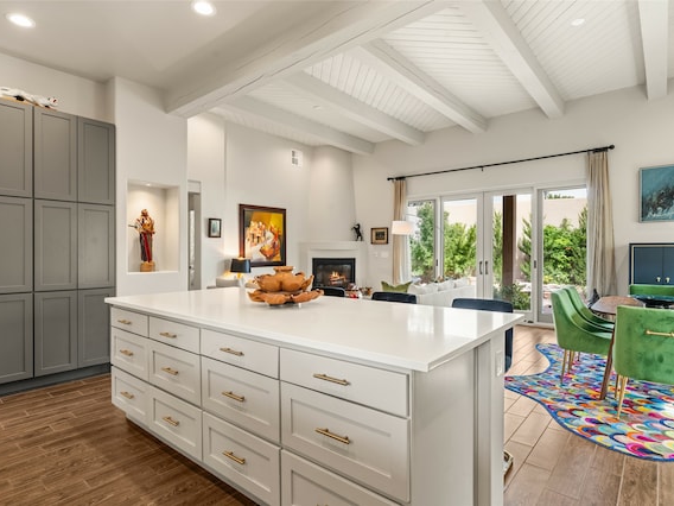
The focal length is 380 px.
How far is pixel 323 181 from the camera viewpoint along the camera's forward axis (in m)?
8.03

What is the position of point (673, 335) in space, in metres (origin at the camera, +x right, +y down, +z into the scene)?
(2.17, 0.53, 2.49)

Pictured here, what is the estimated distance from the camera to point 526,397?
3166 mm

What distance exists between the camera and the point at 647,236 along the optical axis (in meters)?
5.15

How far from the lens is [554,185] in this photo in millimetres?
5957

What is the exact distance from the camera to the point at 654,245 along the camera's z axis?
4.97m

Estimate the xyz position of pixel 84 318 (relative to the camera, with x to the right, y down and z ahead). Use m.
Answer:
(-2.53, 0.66, 3.76)

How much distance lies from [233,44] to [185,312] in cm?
265

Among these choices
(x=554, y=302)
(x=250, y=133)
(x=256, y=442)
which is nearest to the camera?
(x=256, y=442)

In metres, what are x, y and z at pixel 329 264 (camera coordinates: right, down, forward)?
(-0.16, 0.23, 7.83)

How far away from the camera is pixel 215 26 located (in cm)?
316

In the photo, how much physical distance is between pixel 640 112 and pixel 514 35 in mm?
2823

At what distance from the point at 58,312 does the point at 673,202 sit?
7178 millimetres

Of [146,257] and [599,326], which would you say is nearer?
[599,326]

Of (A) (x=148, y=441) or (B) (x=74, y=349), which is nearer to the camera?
(A) (x=148, y=441)

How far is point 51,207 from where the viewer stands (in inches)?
138

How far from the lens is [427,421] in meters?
1.24

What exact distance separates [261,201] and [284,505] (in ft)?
20.2

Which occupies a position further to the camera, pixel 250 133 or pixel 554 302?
pixel 250 133

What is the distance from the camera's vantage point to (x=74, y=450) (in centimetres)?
230

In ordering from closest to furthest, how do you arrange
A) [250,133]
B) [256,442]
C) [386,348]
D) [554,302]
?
1. [386,348]
2. [256,442]
3. [554,302]
4. [250,133]

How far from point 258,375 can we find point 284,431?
0.25m

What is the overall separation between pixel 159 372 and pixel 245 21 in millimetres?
2749
